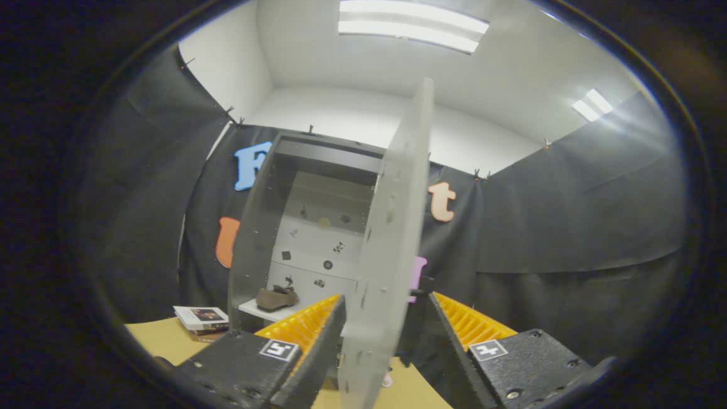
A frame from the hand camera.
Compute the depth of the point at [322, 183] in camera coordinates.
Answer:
860 mm
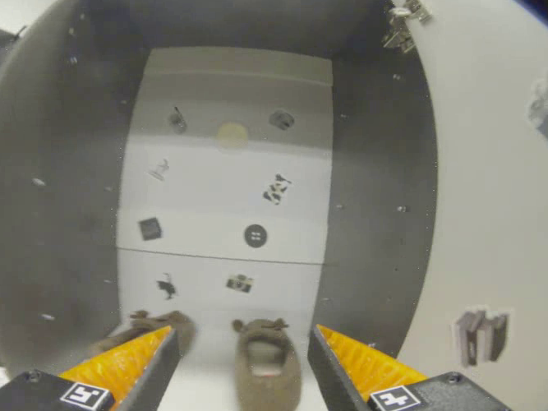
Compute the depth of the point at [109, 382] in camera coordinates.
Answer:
67 mm
